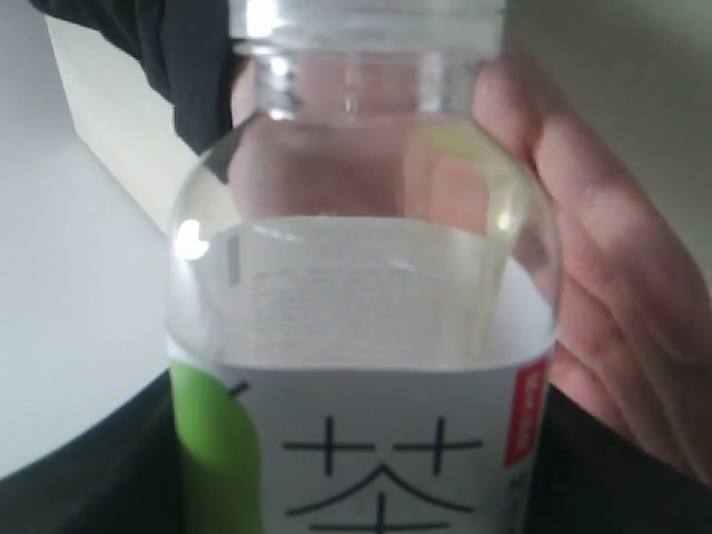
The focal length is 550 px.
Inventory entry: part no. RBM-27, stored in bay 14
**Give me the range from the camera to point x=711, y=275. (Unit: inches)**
Approx. 7.1 in.

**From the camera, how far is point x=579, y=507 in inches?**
Approx. 2.9 in.

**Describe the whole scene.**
A clear bottle with a white, green and red label fills the middle of the view, with a hand behind it. Something black, like fabric, is at the upper left, next to a pale cream surface. The rest of the background is plain grey and beige, with dark areas near the bottom.

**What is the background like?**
Plain, pale grey and dull beige surfaces

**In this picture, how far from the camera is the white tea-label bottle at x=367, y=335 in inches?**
Approx. 2.8 in.

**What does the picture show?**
A hand behind a clear plastic bottle whose white and green label has a large dark East Asian character on it.

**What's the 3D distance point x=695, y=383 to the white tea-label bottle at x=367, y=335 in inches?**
Approx. 3.1 in.

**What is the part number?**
RBM-27

